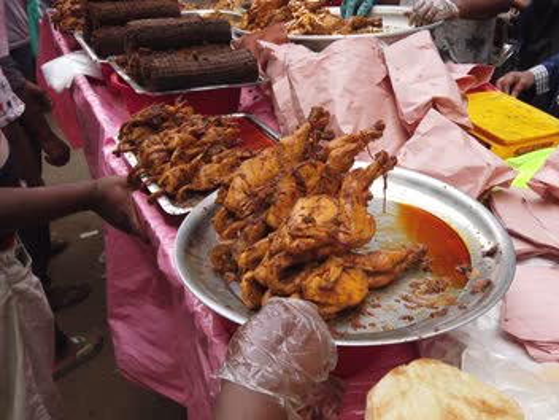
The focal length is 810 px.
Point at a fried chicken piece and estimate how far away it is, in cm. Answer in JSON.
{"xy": [324, 223], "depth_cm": 106.6}
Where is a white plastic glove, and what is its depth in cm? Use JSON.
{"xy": [281, 352], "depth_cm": 89.5}
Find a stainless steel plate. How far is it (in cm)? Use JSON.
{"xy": [391, 299], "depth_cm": 109.7}
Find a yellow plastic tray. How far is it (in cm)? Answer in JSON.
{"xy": [512, 124], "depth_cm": 166.9}
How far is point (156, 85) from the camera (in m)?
1.709
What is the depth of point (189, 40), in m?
1.953
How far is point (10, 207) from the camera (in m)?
1.388
